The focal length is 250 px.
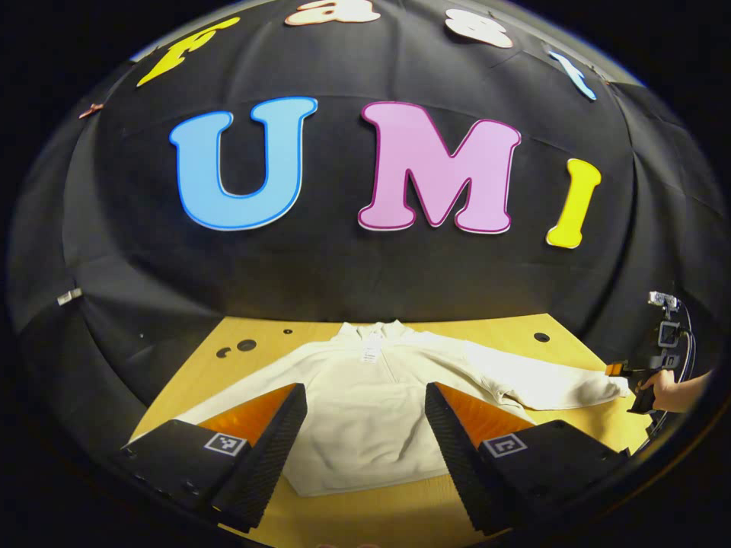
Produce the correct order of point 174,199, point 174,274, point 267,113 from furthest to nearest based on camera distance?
point 174,274 > point 174,199 > point 267,113

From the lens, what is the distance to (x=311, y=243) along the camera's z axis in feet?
1.644

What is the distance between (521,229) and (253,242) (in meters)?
0.612

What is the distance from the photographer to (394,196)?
0.441 m

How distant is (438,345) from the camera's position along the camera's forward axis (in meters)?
0.506

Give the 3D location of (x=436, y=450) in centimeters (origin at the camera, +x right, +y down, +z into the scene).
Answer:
(10.3, 28.9, 25.3)

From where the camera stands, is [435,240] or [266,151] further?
[435,240]

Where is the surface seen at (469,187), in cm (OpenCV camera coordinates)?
(20.7, -19.8, 42.8)

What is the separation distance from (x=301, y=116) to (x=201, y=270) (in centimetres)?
47.8

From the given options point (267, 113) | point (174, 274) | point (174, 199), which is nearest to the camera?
point (267, 113)

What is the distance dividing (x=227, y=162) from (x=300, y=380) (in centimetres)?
52.5

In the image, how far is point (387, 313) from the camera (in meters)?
0.621

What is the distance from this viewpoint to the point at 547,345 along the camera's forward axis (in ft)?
1.549

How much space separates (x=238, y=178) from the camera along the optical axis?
407mm

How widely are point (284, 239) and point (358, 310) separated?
0.897 feet

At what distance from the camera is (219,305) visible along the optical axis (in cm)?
61.3

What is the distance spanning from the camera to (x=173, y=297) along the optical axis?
22.24 inches

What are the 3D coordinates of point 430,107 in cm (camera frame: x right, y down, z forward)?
(12.0, -35.6, 34.4)

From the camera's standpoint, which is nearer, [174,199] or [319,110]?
[319,110]

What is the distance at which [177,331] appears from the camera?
1.924 ft

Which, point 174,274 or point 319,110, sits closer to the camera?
point 319,110

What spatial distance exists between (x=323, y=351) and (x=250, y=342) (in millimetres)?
209

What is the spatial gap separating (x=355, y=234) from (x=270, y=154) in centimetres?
25.5
